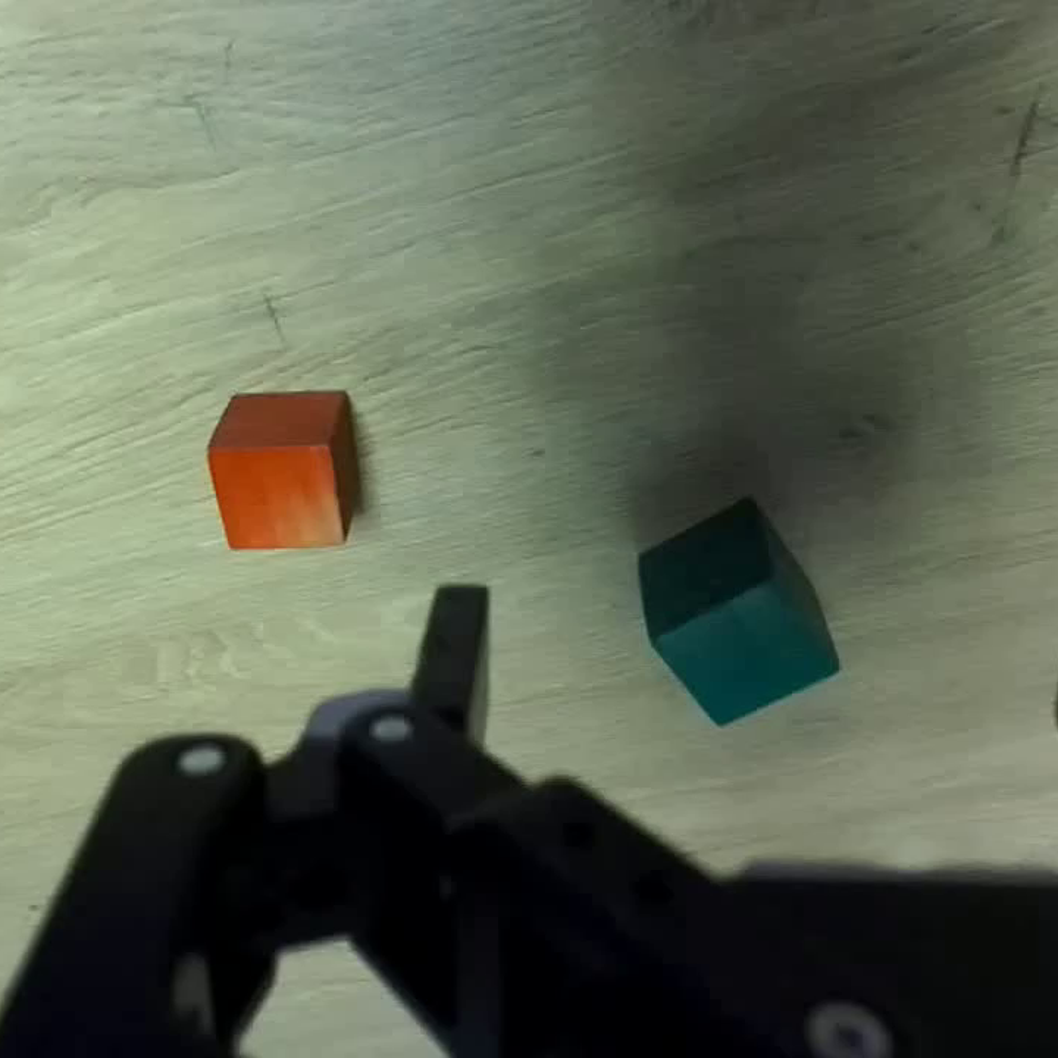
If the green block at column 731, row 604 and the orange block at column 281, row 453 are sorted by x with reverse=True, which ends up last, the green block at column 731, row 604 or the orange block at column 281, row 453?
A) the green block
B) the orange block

B

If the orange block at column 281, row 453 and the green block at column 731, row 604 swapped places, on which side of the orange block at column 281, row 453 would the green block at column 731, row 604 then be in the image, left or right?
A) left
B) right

A

